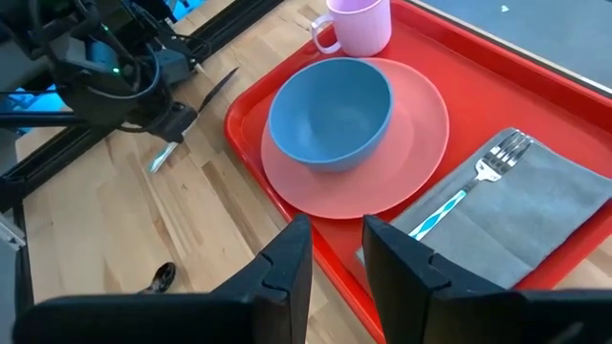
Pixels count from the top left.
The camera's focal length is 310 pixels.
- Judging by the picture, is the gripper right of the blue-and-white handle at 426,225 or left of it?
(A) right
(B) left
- (B) left
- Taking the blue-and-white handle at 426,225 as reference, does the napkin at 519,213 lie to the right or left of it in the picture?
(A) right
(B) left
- (A) right
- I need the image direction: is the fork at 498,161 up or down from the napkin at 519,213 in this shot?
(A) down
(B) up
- (B) up
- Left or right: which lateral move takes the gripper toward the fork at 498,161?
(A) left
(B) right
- (B) right
